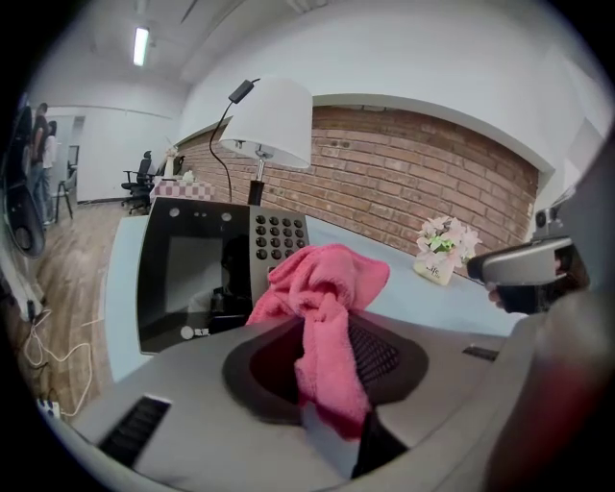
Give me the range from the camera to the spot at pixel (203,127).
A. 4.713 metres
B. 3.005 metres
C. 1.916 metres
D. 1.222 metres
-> D. 1.222 metres
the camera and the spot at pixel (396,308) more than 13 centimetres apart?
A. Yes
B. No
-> A. Yes
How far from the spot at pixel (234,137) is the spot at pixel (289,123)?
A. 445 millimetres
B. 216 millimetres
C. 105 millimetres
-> C. 105 millimetres
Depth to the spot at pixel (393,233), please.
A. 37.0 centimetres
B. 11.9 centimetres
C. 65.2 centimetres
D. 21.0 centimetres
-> C. 65.2 centimetres
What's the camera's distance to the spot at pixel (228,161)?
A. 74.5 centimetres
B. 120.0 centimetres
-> B. 120.0 centimetres
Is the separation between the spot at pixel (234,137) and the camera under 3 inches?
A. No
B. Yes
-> A. No
